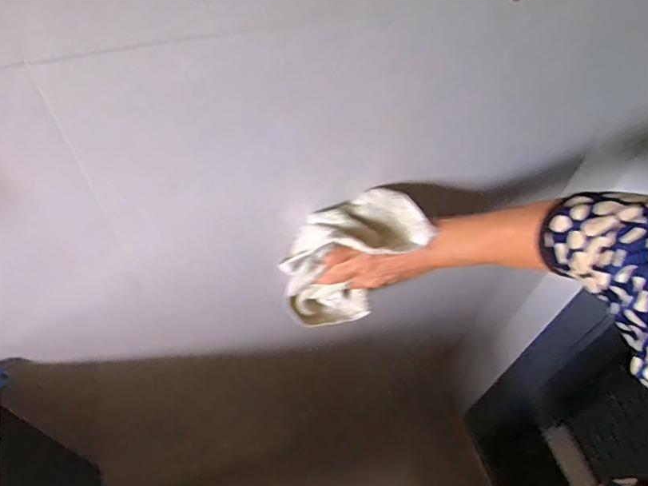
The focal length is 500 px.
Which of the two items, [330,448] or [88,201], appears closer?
[88,201]

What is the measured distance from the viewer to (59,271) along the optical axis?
18.84 inches

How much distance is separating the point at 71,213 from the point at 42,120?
98 mm

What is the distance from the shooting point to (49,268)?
0.473 metres

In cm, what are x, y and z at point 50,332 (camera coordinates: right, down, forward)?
(-31.0, 10.2, 55.3)

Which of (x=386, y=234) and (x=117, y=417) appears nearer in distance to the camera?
(x=386, y=234)

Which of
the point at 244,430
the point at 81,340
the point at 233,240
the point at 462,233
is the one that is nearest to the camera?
the point at 462,233

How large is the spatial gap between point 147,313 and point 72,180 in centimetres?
23.6

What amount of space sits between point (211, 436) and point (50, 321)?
0.723 meters

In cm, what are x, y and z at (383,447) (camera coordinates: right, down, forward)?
(14.9, 50.8, 121.0)

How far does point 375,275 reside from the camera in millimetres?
531

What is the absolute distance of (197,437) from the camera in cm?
114.8

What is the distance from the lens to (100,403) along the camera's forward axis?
1.074 meters

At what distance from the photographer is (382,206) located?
0.498 metres

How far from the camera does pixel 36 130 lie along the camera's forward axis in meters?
0.338

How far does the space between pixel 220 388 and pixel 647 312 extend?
1042mm

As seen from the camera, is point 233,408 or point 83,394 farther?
point 233,408

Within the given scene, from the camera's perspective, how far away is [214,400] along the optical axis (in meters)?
1.185

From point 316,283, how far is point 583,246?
0.281 metres

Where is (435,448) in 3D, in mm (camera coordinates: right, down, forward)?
(273, 508, 1202)

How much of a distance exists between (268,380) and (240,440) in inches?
6.21

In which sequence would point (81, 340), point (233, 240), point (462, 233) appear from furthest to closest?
point (81, 340)
point (233, 240)
point (462, 233)

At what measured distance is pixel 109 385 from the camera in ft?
3.594
